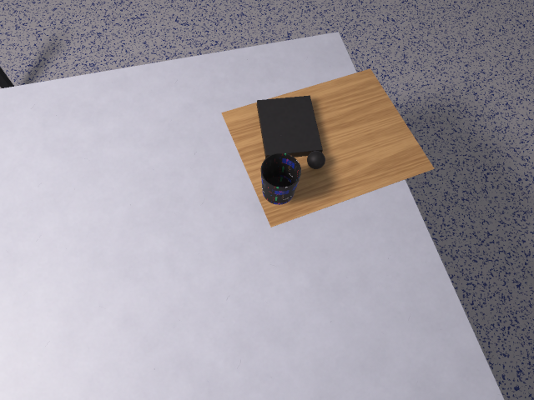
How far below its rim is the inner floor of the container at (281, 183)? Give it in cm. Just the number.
9.2
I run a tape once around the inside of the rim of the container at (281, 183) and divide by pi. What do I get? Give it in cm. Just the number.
8.2
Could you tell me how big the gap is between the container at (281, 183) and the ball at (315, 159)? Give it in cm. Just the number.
5.3
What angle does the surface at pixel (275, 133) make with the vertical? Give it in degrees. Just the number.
90
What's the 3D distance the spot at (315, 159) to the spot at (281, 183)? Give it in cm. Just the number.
9.6
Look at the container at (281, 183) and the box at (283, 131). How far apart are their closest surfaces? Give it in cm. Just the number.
4.4
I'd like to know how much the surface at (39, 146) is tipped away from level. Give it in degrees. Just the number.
0
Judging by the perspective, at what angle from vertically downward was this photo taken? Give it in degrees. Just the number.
26
